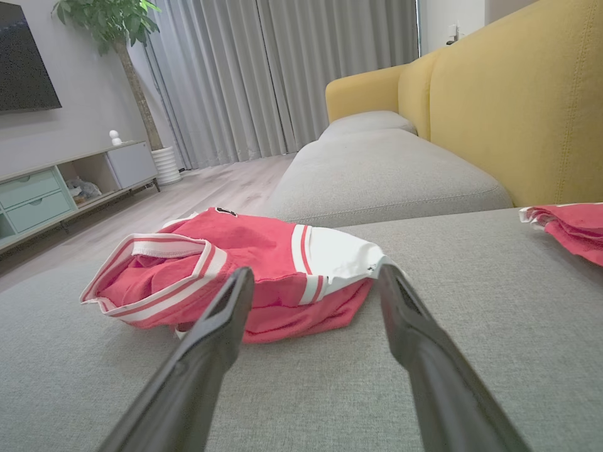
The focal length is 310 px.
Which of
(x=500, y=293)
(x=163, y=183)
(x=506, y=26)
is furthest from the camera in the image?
(x=163, y=183)

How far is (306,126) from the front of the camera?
3.727 meters

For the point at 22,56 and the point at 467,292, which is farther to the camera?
the point at 22,56

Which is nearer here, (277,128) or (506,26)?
(506,26)

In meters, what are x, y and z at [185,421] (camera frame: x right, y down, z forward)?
(-0.024, 0.040, 0.060)

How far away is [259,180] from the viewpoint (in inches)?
107.67

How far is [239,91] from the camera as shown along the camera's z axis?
3705 mm

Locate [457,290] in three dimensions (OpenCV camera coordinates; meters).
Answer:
(0.139, 0.057, 0.268)

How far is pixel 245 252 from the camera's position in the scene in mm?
276

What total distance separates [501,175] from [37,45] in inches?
130.09

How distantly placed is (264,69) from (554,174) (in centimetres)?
354.9

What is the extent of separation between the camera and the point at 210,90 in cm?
374.6

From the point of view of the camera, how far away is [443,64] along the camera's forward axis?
4.147ft

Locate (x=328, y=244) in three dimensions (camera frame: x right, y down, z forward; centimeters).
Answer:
(2.6, 1.8, 29.6)

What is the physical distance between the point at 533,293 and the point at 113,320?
1.353 feet

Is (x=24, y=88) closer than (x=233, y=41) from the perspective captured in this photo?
Yes

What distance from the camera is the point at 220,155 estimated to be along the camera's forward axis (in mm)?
4008

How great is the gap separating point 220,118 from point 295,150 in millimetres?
968

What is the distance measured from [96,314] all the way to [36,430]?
0.486ft

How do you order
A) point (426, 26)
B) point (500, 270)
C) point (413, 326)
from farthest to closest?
point (426, 26) → point (500, 270) → point (413, 326)

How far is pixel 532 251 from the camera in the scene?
304mm

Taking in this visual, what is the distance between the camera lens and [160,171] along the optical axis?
3.327 meters

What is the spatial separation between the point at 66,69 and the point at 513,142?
336.1cm
